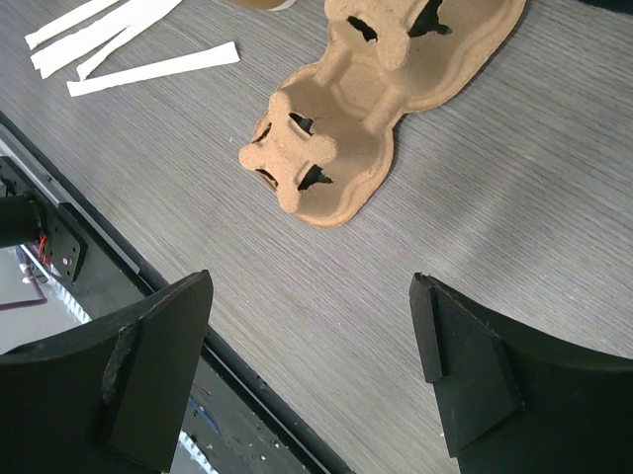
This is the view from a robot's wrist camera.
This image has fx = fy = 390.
What's the camera's distance to the surface at column 502, row 39?
8.0 inches

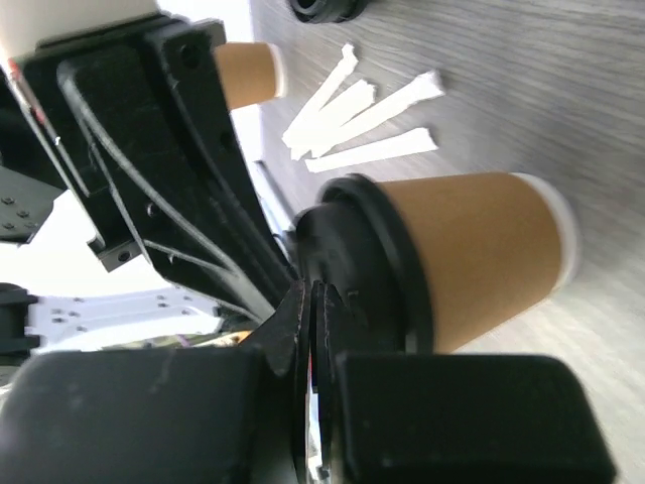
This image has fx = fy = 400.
What's the camera's distance to the surface at column 277, row 208?
27.2 inches

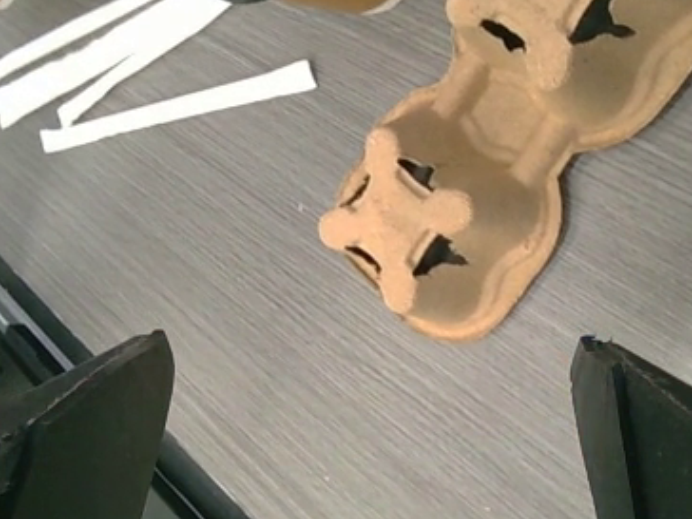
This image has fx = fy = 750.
What's the camera's distance to the surface at column 388, row 291?
12.2 inches

